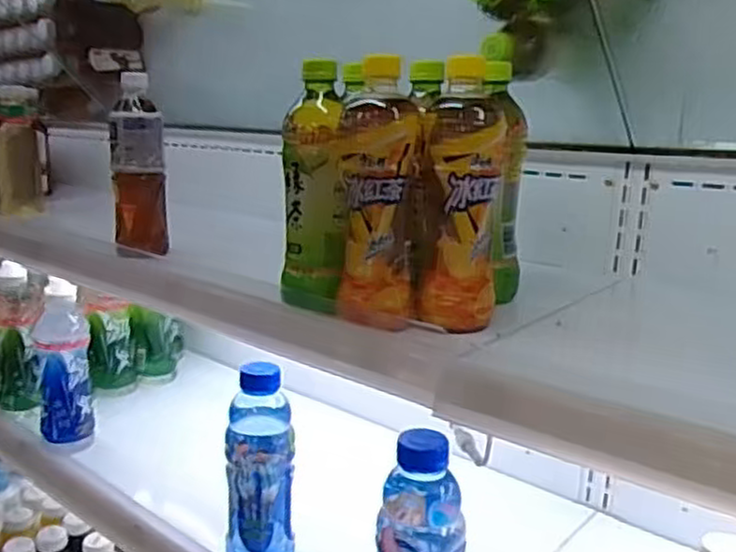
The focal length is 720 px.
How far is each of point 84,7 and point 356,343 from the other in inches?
43.62

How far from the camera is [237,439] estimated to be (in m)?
0.682

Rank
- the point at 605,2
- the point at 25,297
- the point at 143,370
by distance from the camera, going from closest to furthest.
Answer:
the point at 605,2 → the point at 25,297 → the point at 143,370

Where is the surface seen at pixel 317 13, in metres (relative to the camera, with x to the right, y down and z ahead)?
(-0.100, -0.519, 1.422)

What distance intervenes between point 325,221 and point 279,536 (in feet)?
1.045

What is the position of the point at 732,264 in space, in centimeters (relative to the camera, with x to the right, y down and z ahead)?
(34.7, -1.1, 71.5)

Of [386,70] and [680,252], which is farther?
[680,252]

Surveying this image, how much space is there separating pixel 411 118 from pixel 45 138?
1.008 meters

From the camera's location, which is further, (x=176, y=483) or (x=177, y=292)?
(x=176, y=483)

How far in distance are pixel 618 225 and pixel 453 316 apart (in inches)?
11.26

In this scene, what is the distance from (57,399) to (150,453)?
0.299 metres

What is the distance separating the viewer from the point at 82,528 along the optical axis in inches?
38.61

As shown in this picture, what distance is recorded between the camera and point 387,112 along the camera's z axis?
0.561 meters

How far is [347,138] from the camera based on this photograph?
1.903 feet

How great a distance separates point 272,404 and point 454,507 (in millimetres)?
216

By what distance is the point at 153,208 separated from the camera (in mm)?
841

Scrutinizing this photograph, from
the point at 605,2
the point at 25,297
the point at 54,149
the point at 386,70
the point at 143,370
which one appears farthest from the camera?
the point at 54,149

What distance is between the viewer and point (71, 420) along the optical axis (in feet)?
3.014

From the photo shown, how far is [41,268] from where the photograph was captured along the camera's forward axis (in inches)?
40.69

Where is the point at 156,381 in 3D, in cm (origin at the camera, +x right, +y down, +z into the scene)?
(-34.7, 17.3, 116.2)

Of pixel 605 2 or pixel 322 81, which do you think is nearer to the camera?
pixel 322 81

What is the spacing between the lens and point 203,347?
1216 mm

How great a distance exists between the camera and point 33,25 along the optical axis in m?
1.298
